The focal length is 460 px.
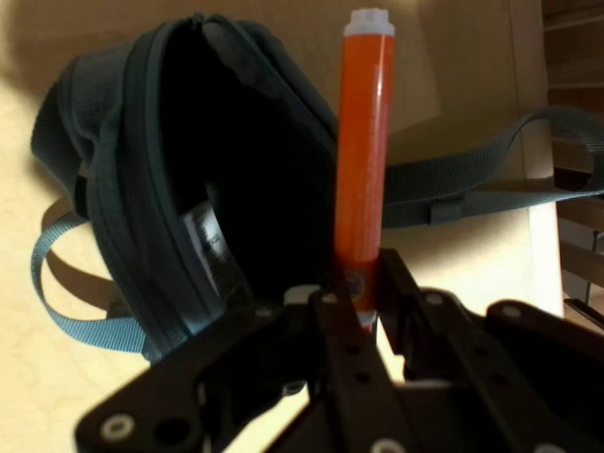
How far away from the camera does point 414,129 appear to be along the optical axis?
30.4 cm

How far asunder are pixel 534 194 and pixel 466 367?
0.25 m

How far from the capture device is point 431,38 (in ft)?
0.95

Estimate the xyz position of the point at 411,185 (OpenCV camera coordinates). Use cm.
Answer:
(6.9, -2.6, 30.0)

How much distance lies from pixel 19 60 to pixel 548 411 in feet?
1.09

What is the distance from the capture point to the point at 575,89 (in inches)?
13.65

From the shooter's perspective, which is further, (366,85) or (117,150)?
(117,150)

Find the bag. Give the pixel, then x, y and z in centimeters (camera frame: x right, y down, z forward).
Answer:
(128, 189), at (-6.6, -1.4, 17.0)

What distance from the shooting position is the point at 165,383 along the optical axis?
9.2cm

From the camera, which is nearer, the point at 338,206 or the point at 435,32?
the point at 338,206

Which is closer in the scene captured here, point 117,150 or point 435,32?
point 117,150

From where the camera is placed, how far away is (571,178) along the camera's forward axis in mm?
334

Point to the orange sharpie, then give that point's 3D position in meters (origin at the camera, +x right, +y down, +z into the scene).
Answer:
(363, 150), at (0.019, -0.024, 0.147)

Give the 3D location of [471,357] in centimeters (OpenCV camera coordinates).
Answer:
(3.5, 2.7, 9.7)

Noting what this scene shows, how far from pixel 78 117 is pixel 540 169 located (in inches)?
11.13

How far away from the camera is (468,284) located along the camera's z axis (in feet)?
1.12

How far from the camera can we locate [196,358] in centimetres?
9.9

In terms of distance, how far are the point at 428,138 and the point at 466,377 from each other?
0.24 m

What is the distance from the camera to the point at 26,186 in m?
0.31
